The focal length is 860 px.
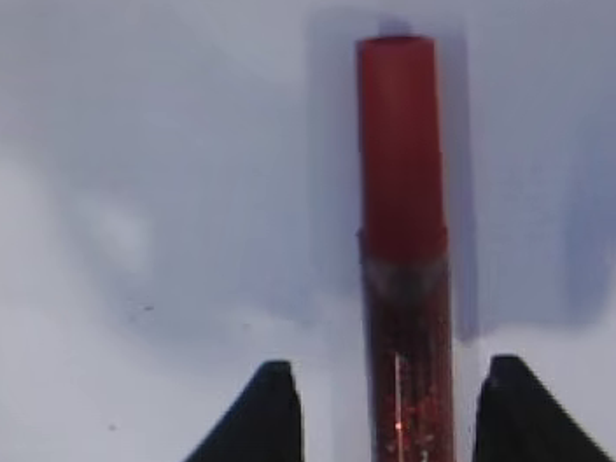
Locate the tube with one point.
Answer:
(403, 167)

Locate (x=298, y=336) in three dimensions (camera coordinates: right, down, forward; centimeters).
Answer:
(-0.2, 1.9, 15.3)

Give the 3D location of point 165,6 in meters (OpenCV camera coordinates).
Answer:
(-0.022, -0.035, 0.136)

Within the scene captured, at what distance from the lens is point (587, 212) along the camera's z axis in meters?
0.13

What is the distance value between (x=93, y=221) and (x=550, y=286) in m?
0.08

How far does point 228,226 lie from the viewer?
0.485 feet

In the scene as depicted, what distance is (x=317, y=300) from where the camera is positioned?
149 mm

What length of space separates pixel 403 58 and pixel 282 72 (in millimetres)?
23

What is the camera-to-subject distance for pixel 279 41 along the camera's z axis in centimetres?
13.5

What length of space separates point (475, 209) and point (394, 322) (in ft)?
0.07

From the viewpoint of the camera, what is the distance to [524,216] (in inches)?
5.34

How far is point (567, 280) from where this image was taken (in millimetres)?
138

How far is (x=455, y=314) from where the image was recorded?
0.475 feet

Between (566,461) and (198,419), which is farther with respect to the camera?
(198,419)

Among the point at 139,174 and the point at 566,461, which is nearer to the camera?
the point at 566,461

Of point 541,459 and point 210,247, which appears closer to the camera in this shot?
point 541,459

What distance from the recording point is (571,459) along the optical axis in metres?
0.09

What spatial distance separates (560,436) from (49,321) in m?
0.10
